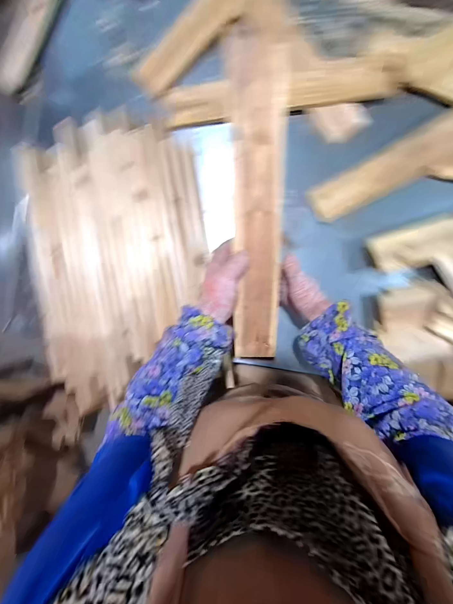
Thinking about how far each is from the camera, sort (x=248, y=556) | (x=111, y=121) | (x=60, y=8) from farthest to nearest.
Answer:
(x=60, y=8)
(x=111, y=121)
(x=248, y=556)

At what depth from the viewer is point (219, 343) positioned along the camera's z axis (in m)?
0.403

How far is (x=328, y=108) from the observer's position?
565 millimetres

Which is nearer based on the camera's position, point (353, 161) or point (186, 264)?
point (186, 264)

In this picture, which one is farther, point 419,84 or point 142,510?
point 419,84

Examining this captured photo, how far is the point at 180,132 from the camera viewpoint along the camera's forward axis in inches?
20.43

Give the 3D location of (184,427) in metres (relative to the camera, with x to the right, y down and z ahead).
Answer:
(-0.045, 0.134, 0.269)

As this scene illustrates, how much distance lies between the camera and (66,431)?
3.721 feet

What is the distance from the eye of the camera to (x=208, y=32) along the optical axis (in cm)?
56.2

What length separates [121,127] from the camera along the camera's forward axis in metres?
0.513

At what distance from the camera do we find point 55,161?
0.520 meters

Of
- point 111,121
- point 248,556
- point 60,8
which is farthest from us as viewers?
point 60,8

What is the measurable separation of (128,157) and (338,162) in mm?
520

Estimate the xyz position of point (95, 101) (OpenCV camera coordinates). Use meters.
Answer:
(-0.360, -0.551, 0.690)

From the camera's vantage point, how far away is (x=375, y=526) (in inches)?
6.59

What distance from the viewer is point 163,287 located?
1.739 ft

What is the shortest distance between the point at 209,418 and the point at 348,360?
238 mm

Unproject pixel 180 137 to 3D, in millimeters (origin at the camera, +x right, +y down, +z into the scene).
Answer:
(-95, -339, 516)

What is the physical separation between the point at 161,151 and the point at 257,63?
9.83 inches

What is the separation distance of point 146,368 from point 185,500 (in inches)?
9.20

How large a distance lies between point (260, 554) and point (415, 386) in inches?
11.97

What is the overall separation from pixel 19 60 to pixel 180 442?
84.4 centimetres
